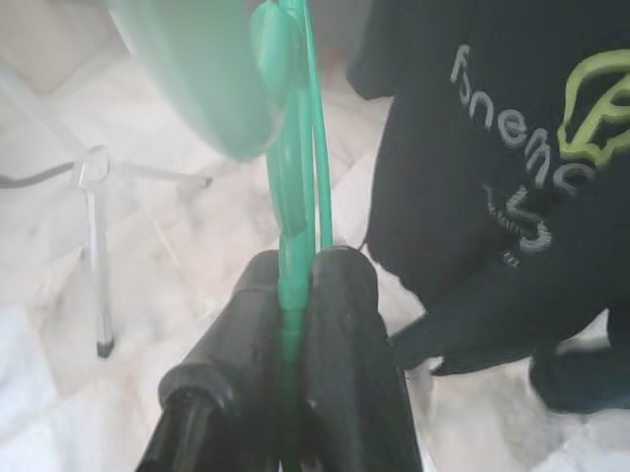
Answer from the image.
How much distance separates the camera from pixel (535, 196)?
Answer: 29.9 cm.
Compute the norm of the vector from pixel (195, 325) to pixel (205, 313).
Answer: 3.2 cm.
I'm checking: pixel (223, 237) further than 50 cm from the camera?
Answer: Yep.
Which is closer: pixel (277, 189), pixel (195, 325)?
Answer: Pixel (277, 189).
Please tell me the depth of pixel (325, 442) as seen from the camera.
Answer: 6.7 cm.
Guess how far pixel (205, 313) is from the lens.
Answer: 83.5 cm.
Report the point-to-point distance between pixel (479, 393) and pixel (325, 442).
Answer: 79.7 cm.
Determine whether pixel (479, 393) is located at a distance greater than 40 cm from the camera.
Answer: Yep.
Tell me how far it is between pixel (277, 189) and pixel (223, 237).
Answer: 88.5 cm.
